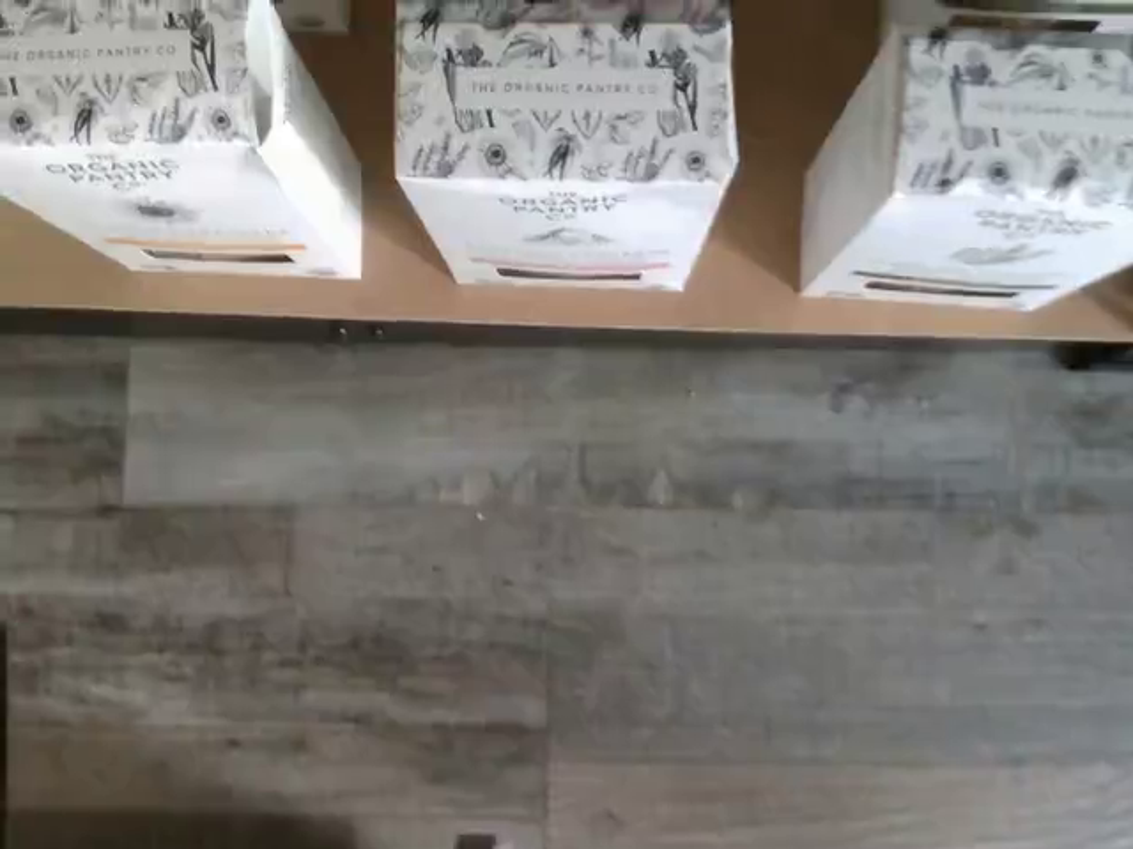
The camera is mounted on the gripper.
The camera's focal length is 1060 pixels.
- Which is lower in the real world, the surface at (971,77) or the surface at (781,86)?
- It's the surface at (781,86).
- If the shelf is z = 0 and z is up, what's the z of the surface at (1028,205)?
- It's 17.7 cm up.
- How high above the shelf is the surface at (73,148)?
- It's 18.1 cm up.
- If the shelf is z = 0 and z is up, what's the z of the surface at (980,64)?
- It's 18.7 cm up.
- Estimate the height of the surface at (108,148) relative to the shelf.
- Its height is 18.0 cm.
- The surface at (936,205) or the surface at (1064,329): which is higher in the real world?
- It's the surface at (936,205).
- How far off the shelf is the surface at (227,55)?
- Its height is 19.0 cm.
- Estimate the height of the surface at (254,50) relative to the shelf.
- It's 18.6 cm up.
